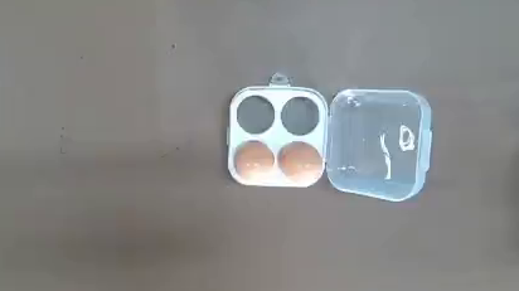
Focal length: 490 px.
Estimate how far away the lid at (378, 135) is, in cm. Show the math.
True span ≈ 10.9 cm
Edges: (376, 197), (381, 90)
Span in the image = √((381 − 376)² + (197 − 90)²) = 107 px
Distance = focal length × true span ÷ span in the image = 490 × 10.9 ÷ 107 = 49.9 cm
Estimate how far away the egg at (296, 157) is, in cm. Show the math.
True span ≈ 5.0 cm
Edges: (284, 146), (318, 179)
Span in the image = √((318 − 284)² + (179 − 146)²) = 47 px
Distance = focal length × true span ÷ span in the image = 490 × 5.0 ÷ 47 = 52.1 cm
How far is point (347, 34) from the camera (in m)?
0.53
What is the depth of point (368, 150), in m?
0.51
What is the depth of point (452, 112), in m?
0.53
